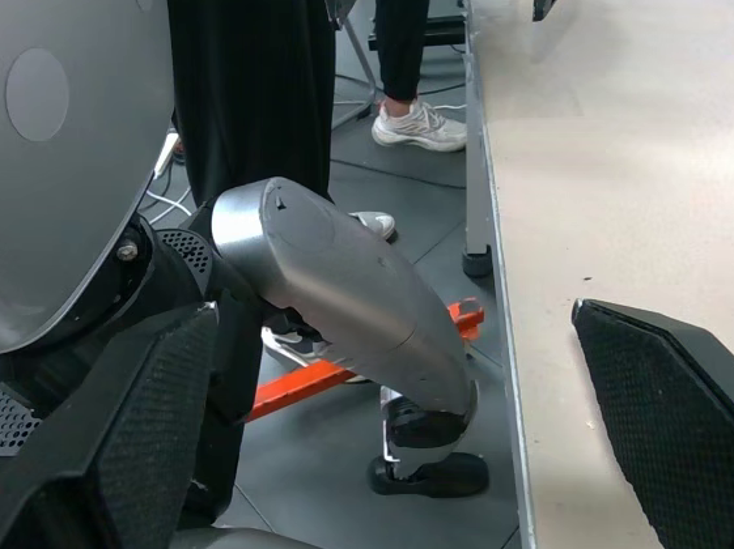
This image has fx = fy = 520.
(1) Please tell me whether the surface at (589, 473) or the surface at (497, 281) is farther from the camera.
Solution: The surface at (497, 281)
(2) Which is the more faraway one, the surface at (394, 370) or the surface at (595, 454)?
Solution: The surface at (394, 370)
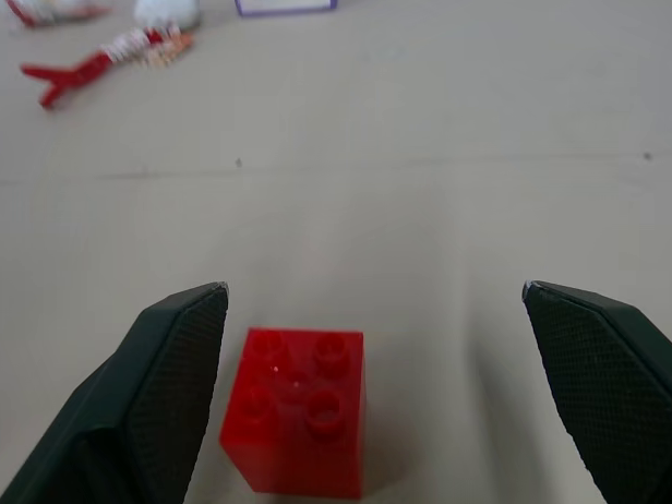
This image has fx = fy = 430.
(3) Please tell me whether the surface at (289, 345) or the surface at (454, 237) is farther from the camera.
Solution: The surface at (454, 237)
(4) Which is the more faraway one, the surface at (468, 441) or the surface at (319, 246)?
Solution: The surface at (319, 246)
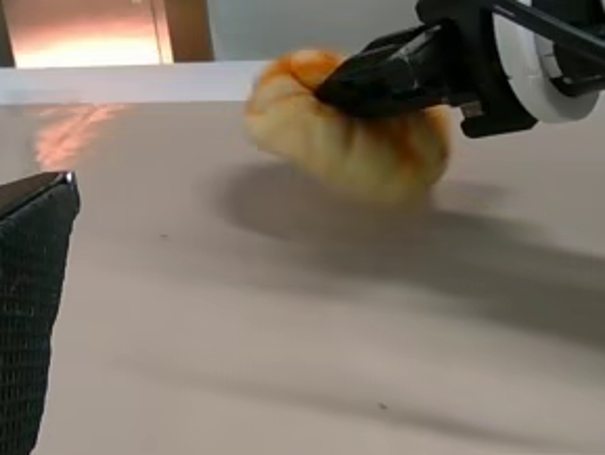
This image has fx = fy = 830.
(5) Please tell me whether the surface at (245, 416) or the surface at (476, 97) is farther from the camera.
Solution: The surface at (476, 97)
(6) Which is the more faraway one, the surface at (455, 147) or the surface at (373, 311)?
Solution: The surface at (455, 147)
